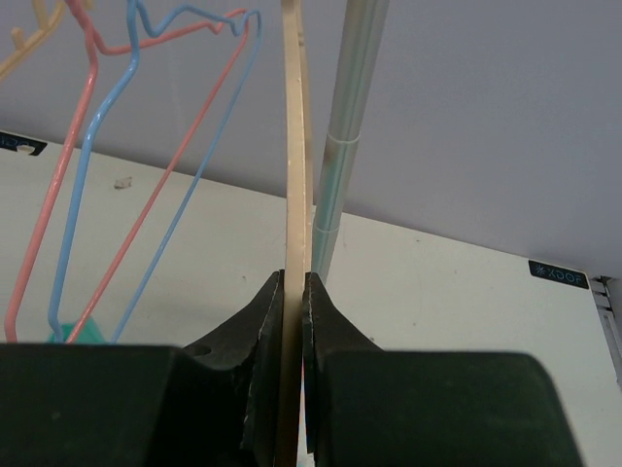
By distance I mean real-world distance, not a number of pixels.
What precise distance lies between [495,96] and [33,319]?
25.56 inches

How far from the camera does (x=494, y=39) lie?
1.350 ft

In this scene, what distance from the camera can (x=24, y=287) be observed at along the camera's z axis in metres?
0.500

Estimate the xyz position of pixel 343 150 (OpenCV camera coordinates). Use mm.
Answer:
(21, -58, 249)

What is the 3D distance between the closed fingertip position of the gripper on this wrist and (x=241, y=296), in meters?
0.421

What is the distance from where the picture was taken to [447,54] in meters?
0.433

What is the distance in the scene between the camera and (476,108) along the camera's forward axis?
48.0 centimetres

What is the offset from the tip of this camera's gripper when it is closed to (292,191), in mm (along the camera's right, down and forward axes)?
(-1, -34, -9)

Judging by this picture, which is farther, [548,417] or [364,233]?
[364,233]

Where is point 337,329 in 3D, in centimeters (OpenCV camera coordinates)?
(0.6, 2.2, 9.2)

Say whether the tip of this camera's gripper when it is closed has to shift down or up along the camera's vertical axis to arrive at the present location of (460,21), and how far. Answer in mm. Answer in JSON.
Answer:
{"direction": "up", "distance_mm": 249}

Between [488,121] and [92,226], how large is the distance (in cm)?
58.6

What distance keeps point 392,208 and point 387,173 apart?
0.081 m

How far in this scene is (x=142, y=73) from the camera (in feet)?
1.743

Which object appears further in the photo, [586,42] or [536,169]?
[536,169]

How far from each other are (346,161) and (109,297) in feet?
1.385

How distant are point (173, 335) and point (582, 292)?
68.0 centimetres

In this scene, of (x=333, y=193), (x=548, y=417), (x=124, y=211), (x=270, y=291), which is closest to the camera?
(x=548, y=417)

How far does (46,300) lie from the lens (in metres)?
0.504

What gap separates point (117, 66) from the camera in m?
0.527

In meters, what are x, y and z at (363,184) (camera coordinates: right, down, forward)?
(0.086, -0.089, 0.622)

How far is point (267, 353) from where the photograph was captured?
0.303 ft

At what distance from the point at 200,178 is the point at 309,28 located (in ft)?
1.111

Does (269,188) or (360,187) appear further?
(269,188)

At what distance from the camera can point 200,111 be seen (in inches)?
21.93

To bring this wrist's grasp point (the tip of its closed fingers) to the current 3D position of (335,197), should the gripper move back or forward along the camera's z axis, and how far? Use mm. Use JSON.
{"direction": "forward", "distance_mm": 140}

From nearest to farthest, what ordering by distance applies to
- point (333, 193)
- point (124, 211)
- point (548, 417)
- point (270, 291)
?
point (548, 417) → point (270, 291) → point (333, 193) → point (124, 211)
